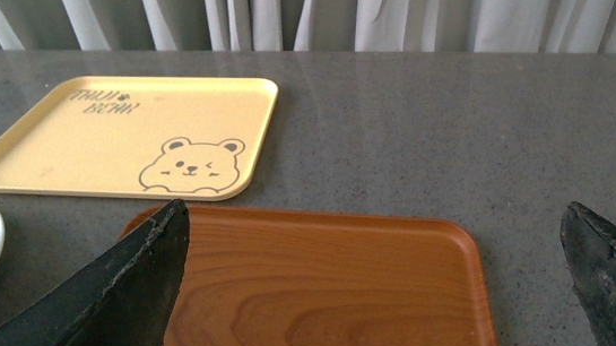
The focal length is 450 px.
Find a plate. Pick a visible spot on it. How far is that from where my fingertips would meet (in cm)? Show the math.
Where the fingertips would meet: at (373, 213), depth: about 10.0 cm
Plate: at (161, 138), depth: about 52.8 cm
Forward = object depth - fingertip depth = 52.8 - 10.0 = 42.8 cm
Right of the fingertips: about -21.6 cm
Down from the fingertips: about 0.8 cm
Distance = sqrt(forward^2 + right^2 + down^2) = sqrt(42.8^2 + (-21.6)^2 + 0.8^2) = 47.9 cm
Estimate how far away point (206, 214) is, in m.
0.42
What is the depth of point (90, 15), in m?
0.71
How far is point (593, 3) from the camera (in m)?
0.63
